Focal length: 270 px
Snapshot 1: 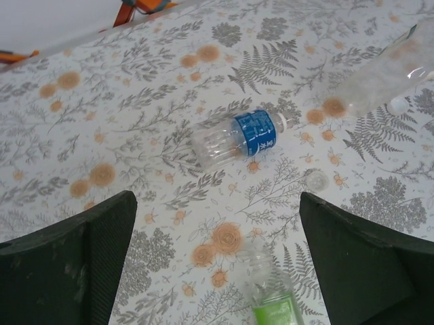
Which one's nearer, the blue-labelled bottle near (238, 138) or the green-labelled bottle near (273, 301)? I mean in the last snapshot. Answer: green-labelled bottle
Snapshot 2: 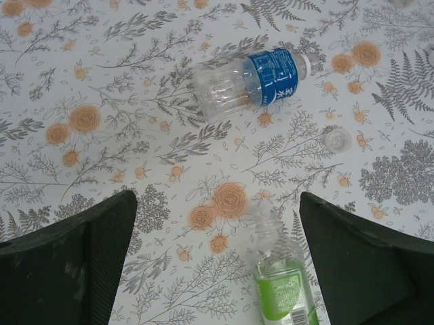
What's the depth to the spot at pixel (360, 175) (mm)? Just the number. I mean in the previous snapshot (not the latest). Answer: 421
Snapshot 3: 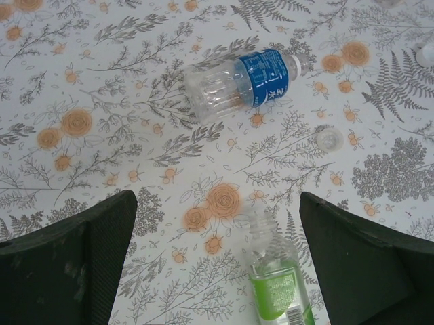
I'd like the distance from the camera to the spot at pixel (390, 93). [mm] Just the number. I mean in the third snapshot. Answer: 380
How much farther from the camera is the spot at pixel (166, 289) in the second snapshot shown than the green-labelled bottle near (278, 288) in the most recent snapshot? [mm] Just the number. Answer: 49
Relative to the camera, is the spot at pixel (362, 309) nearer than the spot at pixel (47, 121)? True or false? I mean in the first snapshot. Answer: True.
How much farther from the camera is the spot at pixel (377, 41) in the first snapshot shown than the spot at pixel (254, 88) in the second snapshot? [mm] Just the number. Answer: 190
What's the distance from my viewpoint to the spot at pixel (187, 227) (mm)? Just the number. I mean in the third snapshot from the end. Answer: 398
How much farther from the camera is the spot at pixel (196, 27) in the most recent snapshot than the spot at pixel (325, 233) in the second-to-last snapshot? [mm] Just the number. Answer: 275
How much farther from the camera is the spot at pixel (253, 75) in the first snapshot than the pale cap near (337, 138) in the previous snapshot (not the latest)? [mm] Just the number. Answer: 126
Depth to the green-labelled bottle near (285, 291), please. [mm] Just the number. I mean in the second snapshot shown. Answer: 272
